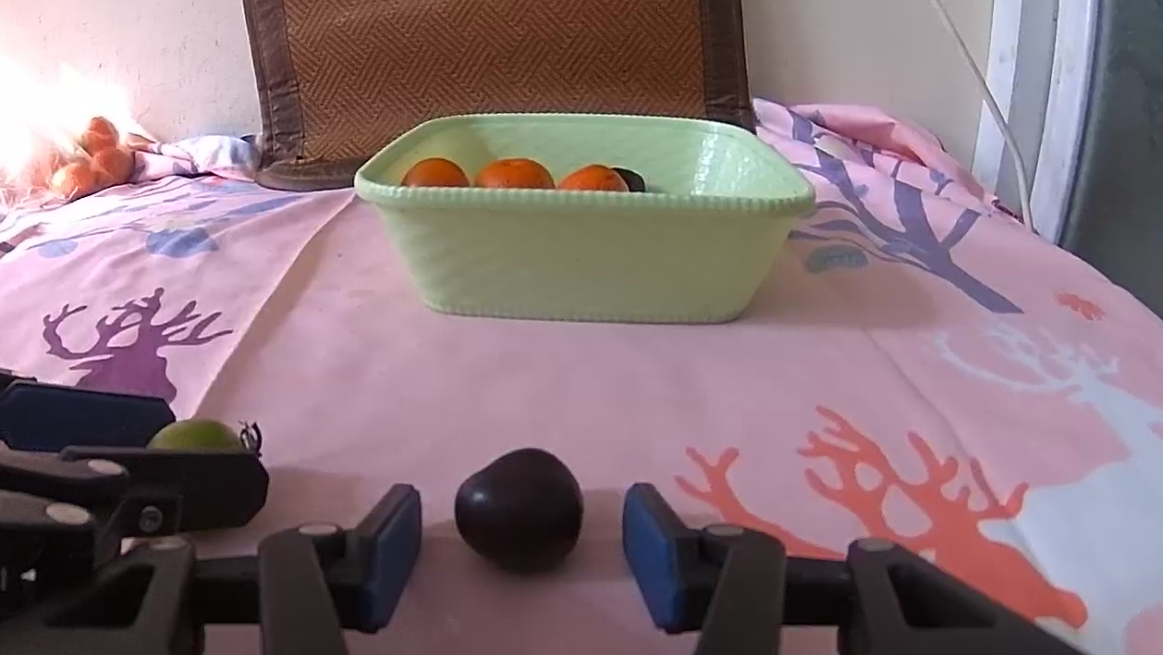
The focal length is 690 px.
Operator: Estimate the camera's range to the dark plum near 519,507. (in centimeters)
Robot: 13.7 cm
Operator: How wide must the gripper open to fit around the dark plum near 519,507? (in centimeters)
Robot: 2.6 cm
